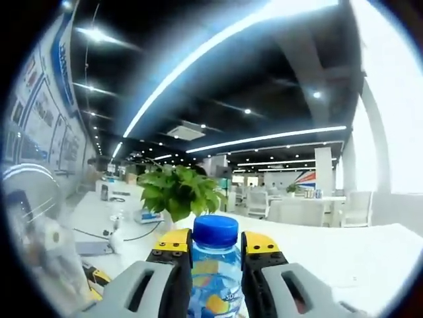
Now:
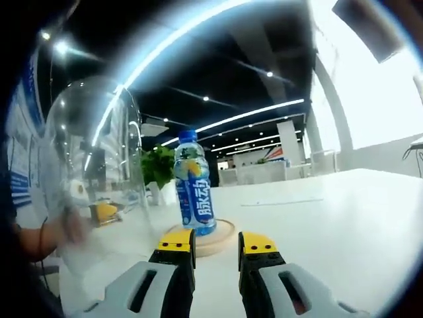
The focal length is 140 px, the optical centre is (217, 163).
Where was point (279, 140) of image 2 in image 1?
[313, 165]
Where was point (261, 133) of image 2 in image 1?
[297, 155]
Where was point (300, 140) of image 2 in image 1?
[334, 167]
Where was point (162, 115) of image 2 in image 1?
[200, 122]
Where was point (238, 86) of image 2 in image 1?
[282, 102]
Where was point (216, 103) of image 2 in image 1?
[257, 116]
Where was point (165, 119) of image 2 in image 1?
[203, 125]
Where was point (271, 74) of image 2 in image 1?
[317, 95]
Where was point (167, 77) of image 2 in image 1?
[209, 81]
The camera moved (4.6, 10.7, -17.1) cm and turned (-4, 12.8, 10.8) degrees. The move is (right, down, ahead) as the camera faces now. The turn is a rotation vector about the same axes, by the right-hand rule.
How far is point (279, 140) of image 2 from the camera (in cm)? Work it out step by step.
Match in image 1: (313, 165)
Lens distortion: too large to triangulate
Depth ≈ 488.3 cm
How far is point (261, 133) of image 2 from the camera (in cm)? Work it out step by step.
Match in image 1: (297, 155)
Lens distortion: too large to triangulate
Depth ≈ 502.1 cm
